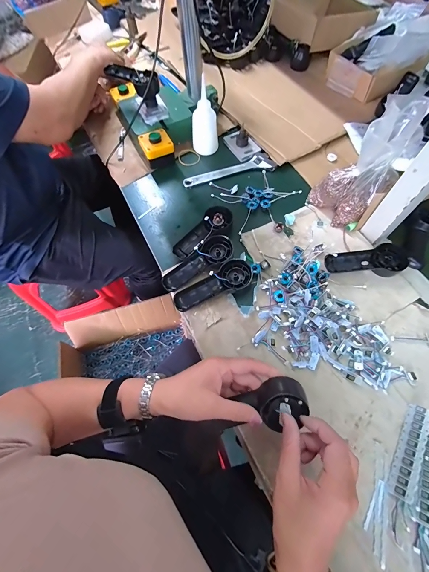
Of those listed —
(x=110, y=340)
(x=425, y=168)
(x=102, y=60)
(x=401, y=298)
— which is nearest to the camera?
(x=425, y=168)

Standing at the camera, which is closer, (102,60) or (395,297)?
(395,297)

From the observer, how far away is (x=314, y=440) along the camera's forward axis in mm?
303

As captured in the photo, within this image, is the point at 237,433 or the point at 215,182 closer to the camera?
the point at 237,433

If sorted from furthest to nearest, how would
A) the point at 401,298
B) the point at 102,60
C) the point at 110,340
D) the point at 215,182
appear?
the point at 110,340 → the point at 102,60 → the point at 215,182 → the point at 401,298

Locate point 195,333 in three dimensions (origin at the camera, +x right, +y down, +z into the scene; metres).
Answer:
(-0.034, 0.085, 0.467)

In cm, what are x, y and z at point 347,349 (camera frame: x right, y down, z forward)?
(22.1, 10.6, 43.5)

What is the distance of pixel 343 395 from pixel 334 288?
18.6cm

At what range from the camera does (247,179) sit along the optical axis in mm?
635

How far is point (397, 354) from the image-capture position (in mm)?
435

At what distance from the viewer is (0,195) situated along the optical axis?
0.61 meters

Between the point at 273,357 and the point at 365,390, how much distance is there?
150 millimetres

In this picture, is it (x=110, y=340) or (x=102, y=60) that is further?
(x=110, y=340)

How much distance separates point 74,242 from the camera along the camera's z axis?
0.74 m

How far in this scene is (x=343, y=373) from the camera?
422 mm

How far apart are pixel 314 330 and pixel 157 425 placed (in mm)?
387

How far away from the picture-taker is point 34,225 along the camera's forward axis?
2.319 feet

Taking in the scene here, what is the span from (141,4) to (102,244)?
3.606 ft

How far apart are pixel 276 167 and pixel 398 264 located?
0.35 meters

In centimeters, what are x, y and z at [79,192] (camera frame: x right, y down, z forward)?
(-42.7, -29.8, 82.8)

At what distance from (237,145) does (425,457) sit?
71.9 cm

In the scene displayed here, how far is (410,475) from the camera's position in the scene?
35.1 centimetres

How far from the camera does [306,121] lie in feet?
2.43
